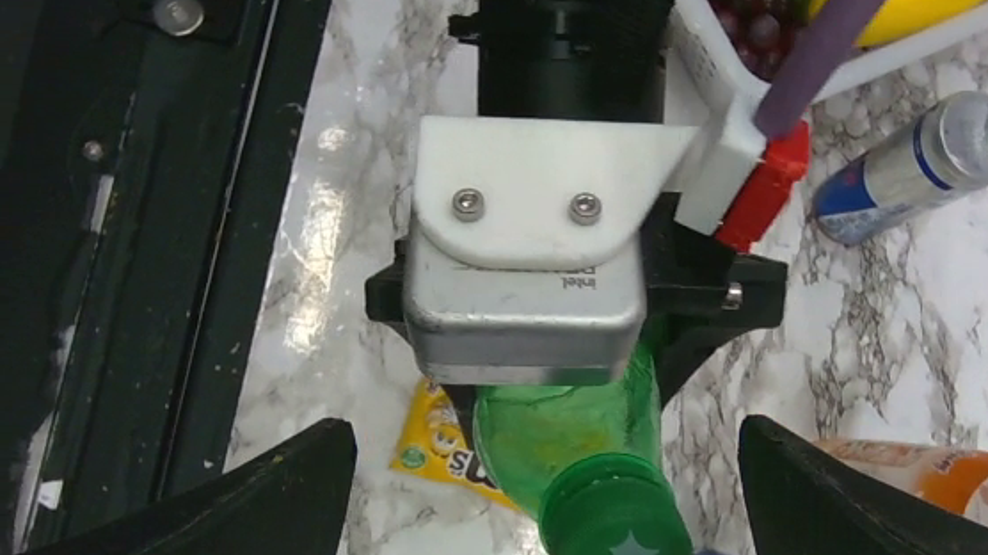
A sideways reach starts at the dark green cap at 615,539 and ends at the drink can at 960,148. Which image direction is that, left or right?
right
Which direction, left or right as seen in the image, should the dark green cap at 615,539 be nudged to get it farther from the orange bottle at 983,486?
left
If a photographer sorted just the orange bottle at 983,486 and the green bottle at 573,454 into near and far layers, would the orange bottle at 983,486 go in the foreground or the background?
the background
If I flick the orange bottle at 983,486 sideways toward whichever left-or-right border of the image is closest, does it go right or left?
right
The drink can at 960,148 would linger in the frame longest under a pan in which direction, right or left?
right
